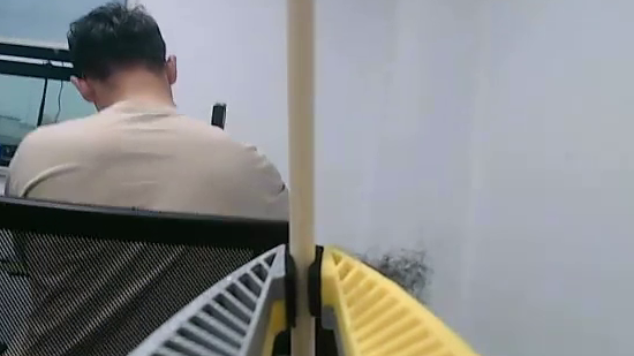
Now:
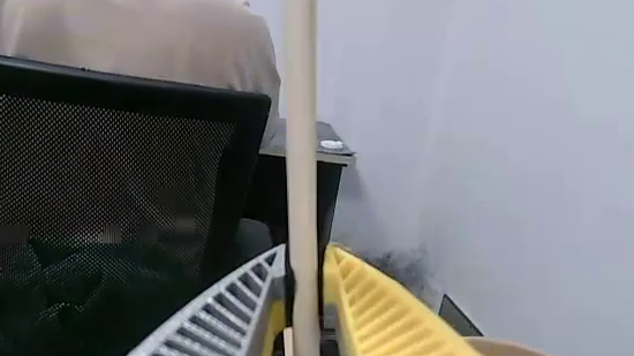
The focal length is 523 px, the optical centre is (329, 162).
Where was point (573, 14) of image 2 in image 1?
[589, 147]
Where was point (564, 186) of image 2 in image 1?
[613, 318]
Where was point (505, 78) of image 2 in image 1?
[533, 213]
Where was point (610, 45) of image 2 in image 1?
[631, 173]
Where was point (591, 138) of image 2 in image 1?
[632, 266]
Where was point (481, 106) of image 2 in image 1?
[513, 242]
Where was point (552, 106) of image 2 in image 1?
[586, 236]
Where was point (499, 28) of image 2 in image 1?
[520, 166]
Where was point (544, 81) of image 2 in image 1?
[573, 212]
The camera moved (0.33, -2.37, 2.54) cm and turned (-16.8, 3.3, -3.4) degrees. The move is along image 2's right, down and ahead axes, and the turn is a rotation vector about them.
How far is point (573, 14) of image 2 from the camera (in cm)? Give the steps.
Match in image 1: (589, 147)
Lens distortion: small
Without the rotation = (589, 147) rotated by (16.8, -3.3, 3.4) degrees = (569, 6)
Disparity in y = 6 - 14 = -8 px, too small to triangulate
Depth by eye ~ 102.3 cm
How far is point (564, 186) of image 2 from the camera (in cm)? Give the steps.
Match in image 1: (613, 318)
Lens distortion: small
Without the rotation = (613, 318) rotated by (16.8, -3.3, 3.4) degrees = (559, 173)
Disparity in y = 173 - 186 = -13 px
Pixels from centre = 173 - 162 = 11 px
Depth = (focal length * move down - pixels from centre * move ahead) / disparity = (523 * (-2.37) - 11 * 2.54) / (-13) = (-1239.51 - 27.94) / (-13) = -1267.45 / (-13) = 97.5 cm
